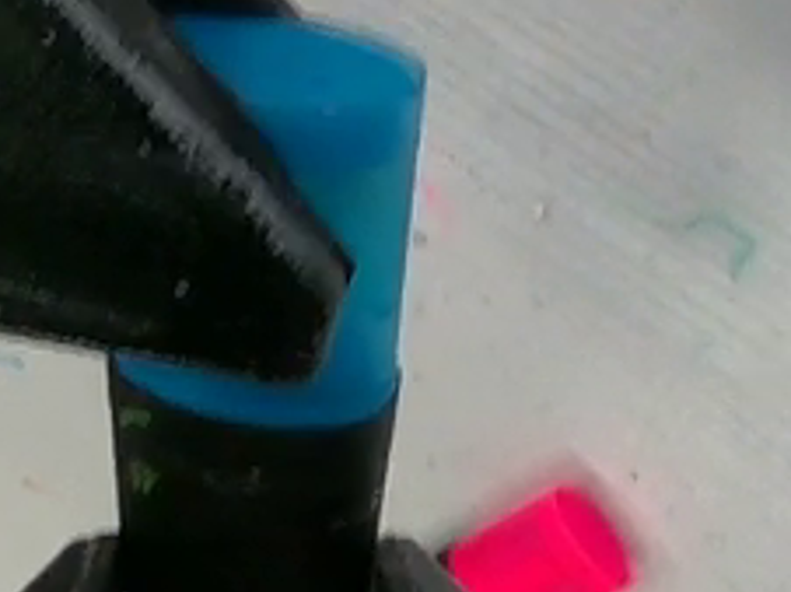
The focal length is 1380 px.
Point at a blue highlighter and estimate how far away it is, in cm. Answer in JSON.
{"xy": [250, 485], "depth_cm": 12.8}
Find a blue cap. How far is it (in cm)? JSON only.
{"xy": [337, 99], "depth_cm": 10.5}
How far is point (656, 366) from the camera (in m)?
0.281
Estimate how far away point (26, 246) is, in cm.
10.0
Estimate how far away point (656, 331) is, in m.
0.279
